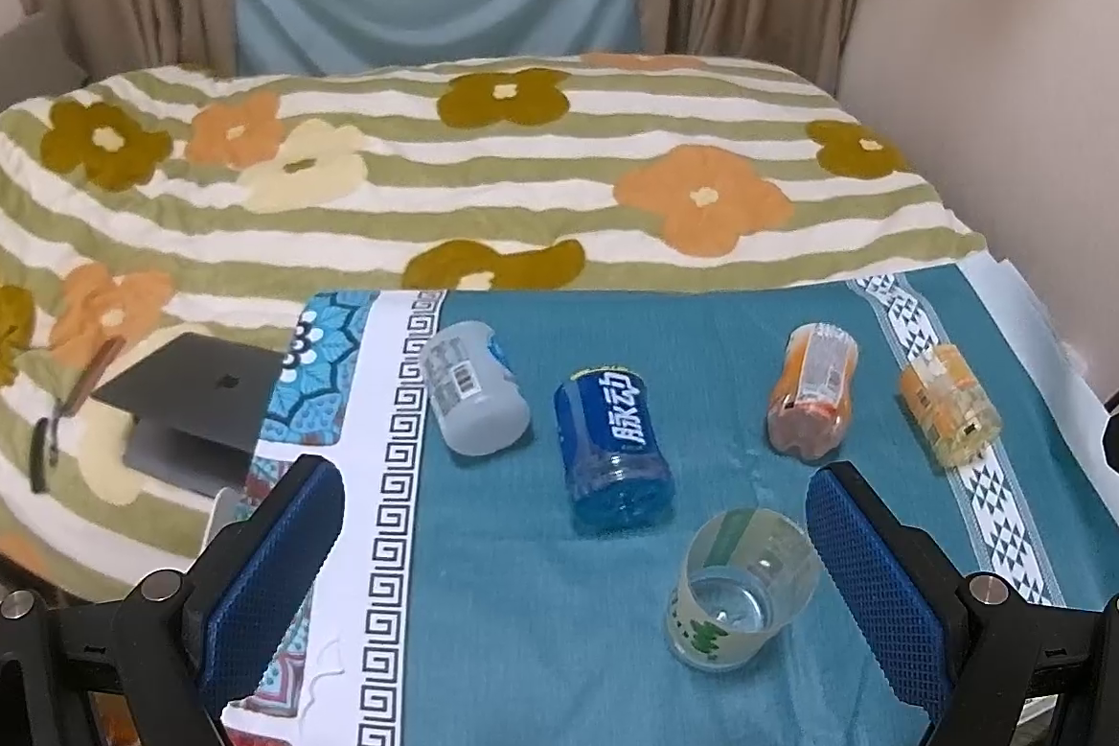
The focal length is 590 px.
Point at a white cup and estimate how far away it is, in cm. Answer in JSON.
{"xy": [476, 387], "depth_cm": 36.5}
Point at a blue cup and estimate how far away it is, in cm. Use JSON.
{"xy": [610, 447], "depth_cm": 33.6}
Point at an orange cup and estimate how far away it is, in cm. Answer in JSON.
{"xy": [810, 390], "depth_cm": 37.0}
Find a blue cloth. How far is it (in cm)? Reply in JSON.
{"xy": [486, 621], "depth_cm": 31.3}
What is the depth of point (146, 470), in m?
0.556
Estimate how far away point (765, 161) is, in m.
1.024
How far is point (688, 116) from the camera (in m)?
1.114
